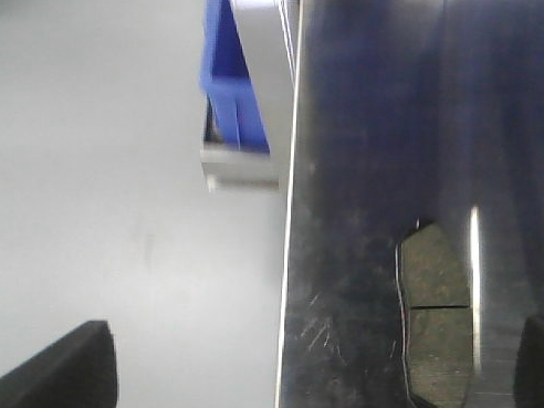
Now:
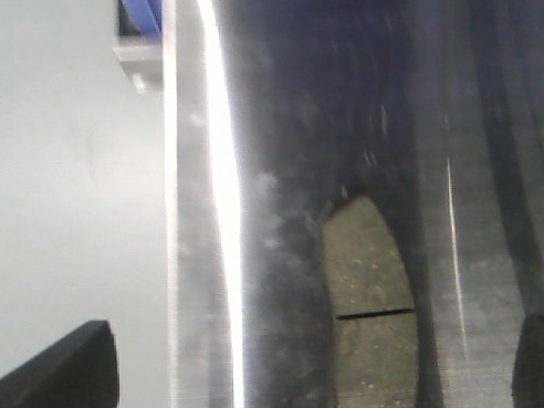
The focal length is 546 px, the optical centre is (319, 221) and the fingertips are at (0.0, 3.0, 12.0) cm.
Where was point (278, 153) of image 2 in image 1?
[367, 195]
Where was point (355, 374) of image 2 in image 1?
[425, 348]
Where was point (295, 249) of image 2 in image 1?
[379, 261]
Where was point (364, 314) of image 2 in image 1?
[432, 306]
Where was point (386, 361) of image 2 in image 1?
[449, 340]
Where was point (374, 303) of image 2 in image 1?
[440, 299]
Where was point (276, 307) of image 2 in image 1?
[363, 302]
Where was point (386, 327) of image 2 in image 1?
[449, 316]
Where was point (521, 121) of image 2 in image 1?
out of view
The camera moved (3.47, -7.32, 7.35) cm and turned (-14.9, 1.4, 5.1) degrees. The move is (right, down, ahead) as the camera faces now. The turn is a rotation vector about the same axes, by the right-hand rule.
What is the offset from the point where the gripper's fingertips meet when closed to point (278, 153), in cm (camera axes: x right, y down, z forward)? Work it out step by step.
Match in image 1: (367, 195)
Lens distortion: small
With the camera's turn undone = (367, 195) rotated by (14.9, -1.4, -5.1) degrees = (346, 44)
Shift in y = 44 − 153 = -109 px
Pixels from centre = 44 − 221 = -177 px
Depth = (focal length × move down − pixels from centre × move ahead) / shift = (546 × (-7.32) − (-177) × 7.35) / (-109) = (-3996.72 − (-1300.95)) / (-109) = -2695.77 / (-109) = 24.7 cm
Right of the camera = (x − centre x) × depth / focal length = (278 − 319) × 24.7 / 546 = -1.9 cm
Down from the camera = (y − centre y) × depth / focal length = (153 − 221) × 24.7 / 546 = -3.1 cm
From the fingertips = (right, down, depth) − fingertips = (-1.9, -3.1, 24.7) − (0.0, 3.0, 12.0) = (-1.9, -6.1, 12.7) cm
Would the fingertips close on that exact spot? no
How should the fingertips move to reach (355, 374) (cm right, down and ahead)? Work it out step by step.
Match in image 1: (425, 348)
Lens distortion: small
With the camera's turn undone = (425, 348) rotated by (14.9, -1.4, -5.1) degrees = (413, 195)
Shift in y = 195 − 374 = -179 px
Pixels from centre = 195 − 221 = -26 px
Depth = (focal length × move down − pixels from centre × move ahead) / shift = (546 × (-7.32) − (-26) × 7.35) / (-179) = (-3996.72 − (-191.1)) / (-179) = -3805.62 / (-179) = 21.3 cm
Right of the camera = (x − centre x) × depth / focal length = (355 − 319) × 21.3 / 546 = 1.4 cm
Down from the camera = (y − centre y) × depth / focal length = (374 − 221) × 21.3 / 546 = 6.0 cm
From the fingertips = (right, down, depth) − fingertips = (1.4, 6.0, 21.3) − (0.0, 3.0, 12.0) = (1.4, 3.0, 9.3) cm
Would the fingertips close on that exact spot? no
